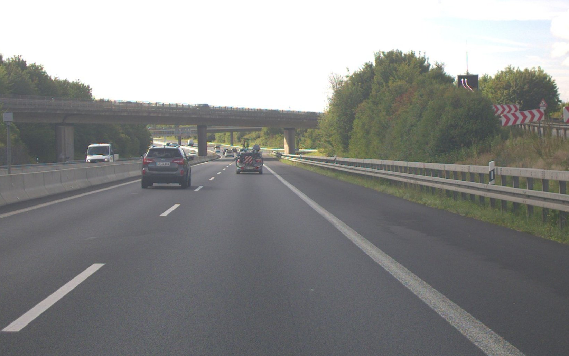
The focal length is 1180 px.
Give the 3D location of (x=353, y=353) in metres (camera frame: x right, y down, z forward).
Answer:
(0.53, 1.33, 9.10)

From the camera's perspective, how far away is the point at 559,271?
602 inches

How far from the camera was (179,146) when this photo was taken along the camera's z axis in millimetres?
46244

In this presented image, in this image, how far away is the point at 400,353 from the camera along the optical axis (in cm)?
898

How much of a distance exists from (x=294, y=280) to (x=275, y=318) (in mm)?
3009

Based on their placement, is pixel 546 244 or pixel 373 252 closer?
pixel 373 252

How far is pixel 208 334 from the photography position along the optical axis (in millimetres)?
9860

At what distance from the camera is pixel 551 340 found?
9754 mm

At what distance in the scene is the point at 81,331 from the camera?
9943 mm

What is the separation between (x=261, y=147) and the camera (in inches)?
3145

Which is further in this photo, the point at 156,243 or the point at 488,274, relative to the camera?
the point at 156,243

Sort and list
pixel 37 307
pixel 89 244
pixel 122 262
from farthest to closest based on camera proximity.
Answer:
pixel 89 244
pixel 122 262
pixel 37 307

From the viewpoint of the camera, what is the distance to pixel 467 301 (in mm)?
12333

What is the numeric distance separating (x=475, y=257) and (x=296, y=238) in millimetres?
3842

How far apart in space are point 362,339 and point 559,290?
4.34 m

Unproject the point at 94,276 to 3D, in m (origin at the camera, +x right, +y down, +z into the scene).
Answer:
(-2.29, 1.18, 14.29)

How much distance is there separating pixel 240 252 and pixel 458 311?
7005 millimetres

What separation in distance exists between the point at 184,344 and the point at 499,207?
839 inches

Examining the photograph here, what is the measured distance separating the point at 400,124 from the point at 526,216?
2104 inches

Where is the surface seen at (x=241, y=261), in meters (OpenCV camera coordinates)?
(-0.60, 1.14, 16.41)

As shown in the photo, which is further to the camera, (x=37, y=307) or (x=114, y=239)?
(x=114, y=239)

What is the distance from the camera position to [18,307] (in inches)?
451

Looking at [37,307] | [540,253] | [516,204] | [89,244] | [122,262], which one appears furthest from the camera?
[516,204]
